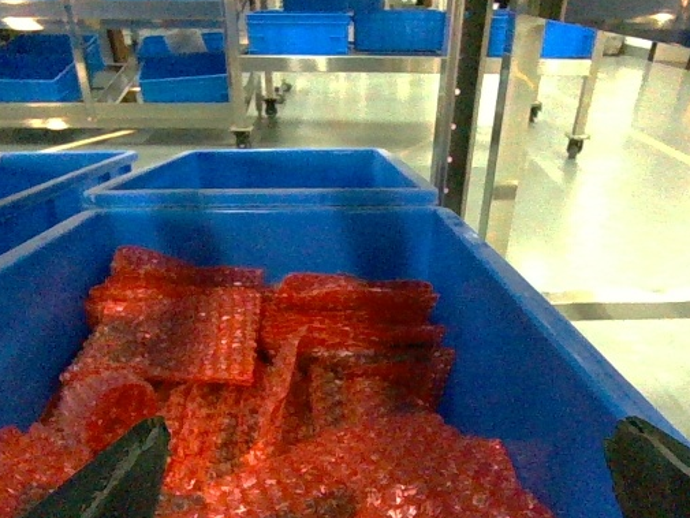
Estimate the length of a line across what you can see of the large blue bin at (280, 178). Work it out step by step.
Physical size ≈ 35.0 cm
Opposite edges: (116, 178), (422, 178)
Size in the image = 422 - 116 = 306 px
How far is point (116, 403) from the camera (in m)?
0.327
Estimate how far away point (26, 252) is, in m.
0.386
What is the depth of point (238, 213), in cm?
51.6
